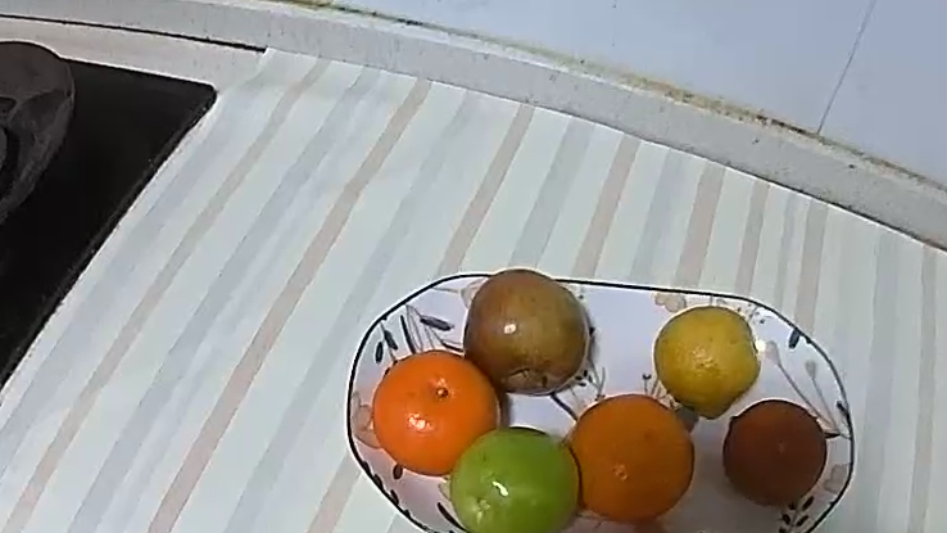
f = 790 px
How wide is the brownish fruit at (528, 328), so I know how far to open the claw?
Around 0.066 meters
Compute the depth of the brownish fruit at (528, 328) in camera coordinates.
Around 0.385 meters
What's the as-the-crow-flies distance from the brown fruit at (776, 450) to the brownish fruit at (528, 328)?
Around 0.137 meters
